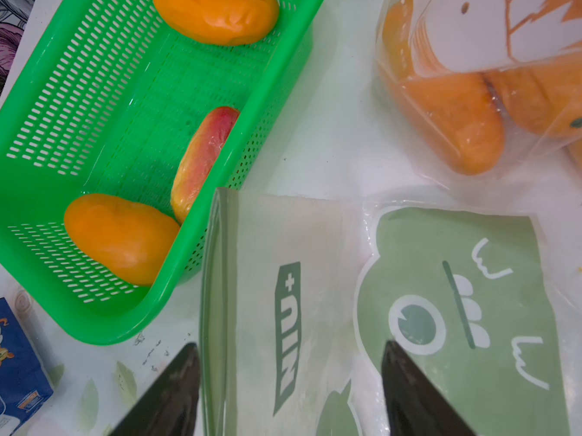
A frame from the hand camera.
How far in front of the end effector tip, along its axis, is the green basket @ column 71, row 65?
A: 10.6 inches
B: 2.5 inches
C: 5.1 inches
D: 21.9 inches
A
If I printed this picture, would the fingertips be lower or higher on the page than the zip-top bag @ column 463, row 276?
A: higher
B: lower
B
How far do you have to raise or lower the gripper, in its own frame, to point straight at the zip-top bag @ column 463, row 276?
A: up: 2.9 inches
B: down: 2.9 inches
B
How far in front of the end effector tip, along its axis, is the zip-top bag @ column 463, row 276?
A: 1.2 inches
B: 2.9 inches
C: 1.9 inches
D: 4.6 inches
D
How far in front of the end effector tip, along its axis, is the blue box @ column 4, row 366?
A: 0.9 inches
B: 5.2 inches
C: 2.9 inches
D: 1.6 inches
B
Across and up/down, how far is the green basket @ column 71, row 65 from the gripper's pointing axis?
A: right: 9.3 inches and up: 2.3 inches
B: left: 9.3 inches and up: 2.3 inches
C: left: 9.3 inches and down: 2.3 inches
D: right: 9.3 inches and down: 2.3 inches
B
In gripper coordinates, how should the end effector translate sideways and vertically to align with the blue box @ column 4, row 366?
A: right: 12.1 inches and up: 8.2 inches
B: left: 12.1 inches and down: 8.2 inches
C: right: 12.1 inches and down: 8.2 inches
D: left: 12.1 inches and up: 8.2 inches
B
